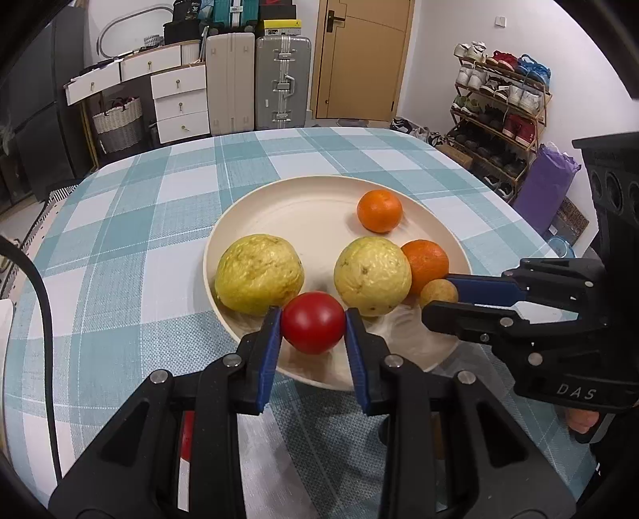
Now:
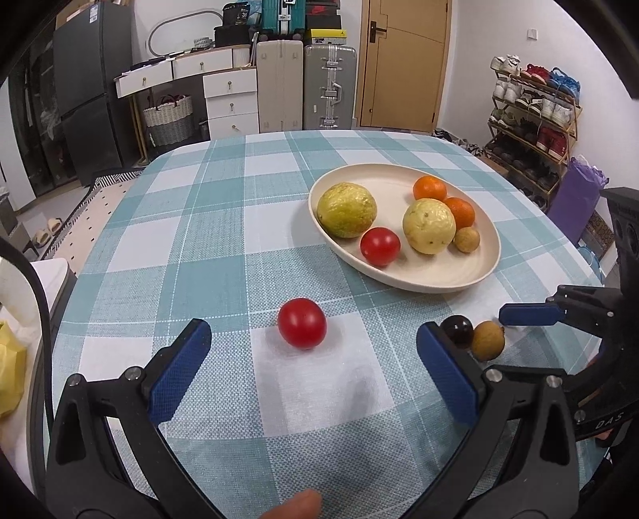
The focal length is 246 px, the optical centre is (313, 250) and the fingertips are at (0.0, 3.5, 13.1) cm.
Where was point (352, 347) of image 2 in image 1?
[257, 462]
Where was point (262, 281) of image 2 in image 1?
[158, 364]
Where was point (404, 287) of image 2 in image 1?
[333, 388]
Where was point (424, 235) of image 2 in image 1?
[361, 300]
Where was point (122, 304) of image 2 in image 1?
[43, 380]
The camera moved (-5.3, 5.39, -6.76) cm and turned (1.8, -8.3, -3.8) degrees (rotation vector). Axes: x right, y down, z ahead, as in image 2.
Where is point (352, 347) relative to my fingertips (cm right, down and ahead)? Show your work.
In image 1: (257, 462)
Lens distortion: too large to triangulate
Depth ~ 17.8 cm
Right of the camera ~ 3.0 cm
Down from the camera ~ 7.5 cm
From the fingertips = (right, down, depth) - fingertips = (3.0, 7.5, 17.8) - (0.0, 3.5, 13.1) = (3.0, 4.0, 4.7) cm
If I closed now, would that point be between the fingertips? no
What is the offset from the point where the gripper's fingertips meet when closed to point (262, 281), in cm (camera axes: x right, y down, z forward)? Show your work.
In image 1: (158, 364)
Lens distortion: too large to triangulate
Depth ~ 22.3 cm
Right of the camera = (x - centre x) * depth / focal length = (262 - 313) * 22.3 / 246 = -4.6 cm
Down from the camera = (y - centre y) * depth / focal length = (281 - 250) * 22.3 / 246 = 2.8 cm
From the fingertips = (right, down, depth) - fingertips = (-4.6, 2.8, 22.3) - (0.0, 3.5, 13.1) = (-4.6, -0.7, 9.2) cm
If I closed now, would that point be between the fingertips? no
